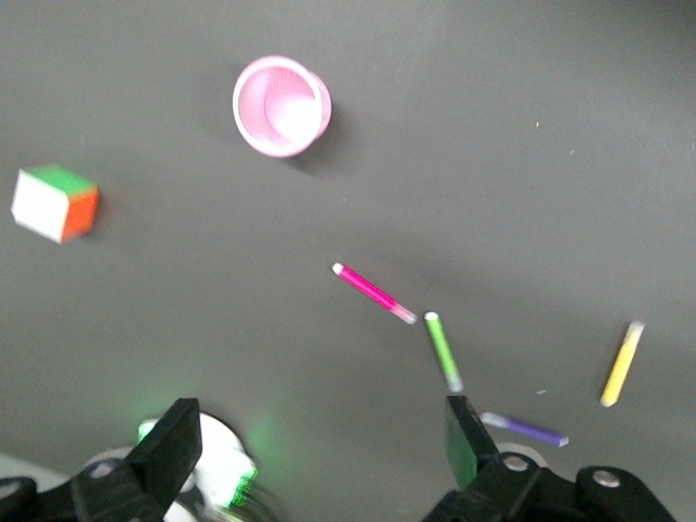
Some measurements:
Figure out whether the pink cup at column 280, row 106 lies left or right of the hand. Left.
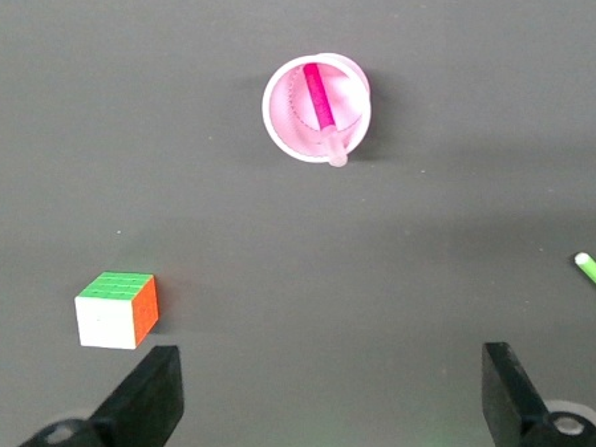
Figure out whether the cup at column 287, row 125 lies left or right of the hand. Left.
